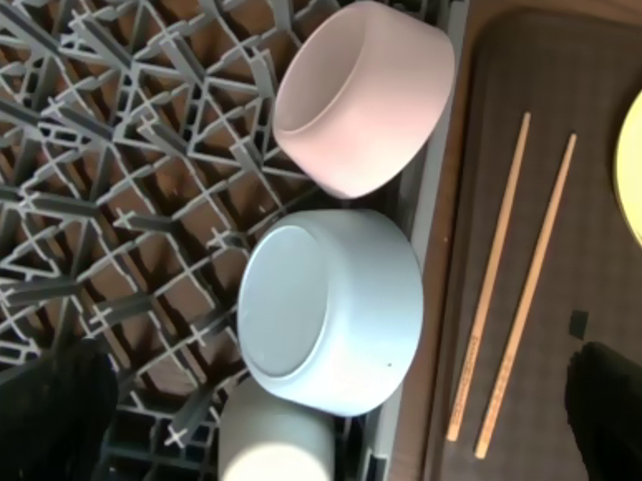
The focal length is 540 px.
**How much lateral travel brings the tool tip in line with the pink bowl at (364, 100) in cm?**
Around 1.5 centimetres right.

**is it lined up with the light blue bowl at (329, 310) within 4.5 centimetres or not
Answer yes or no.**
no

**How much more forward travel do the fingers need to be level with the pink bowl at (364, 100) in cm?**
19.2 centimetres ahead.

**Depth of the light blue bowl at (329, 310) from the viewer in cm?**
26.0 centimetres from the camera.

